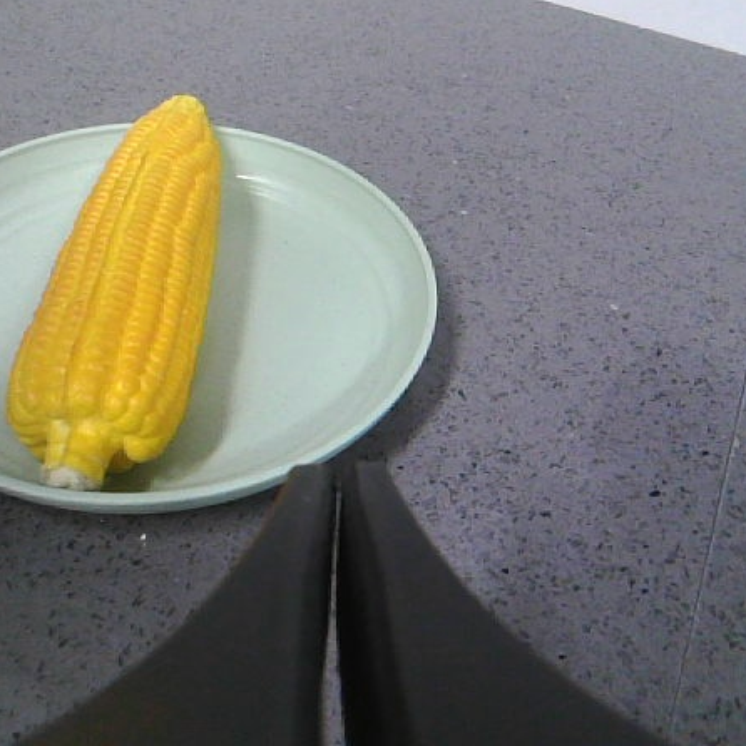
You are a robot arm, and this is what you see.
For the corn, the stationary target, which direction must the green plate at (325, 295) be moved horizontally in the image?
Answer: Left.
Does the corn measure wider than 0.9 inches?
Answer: Yes.
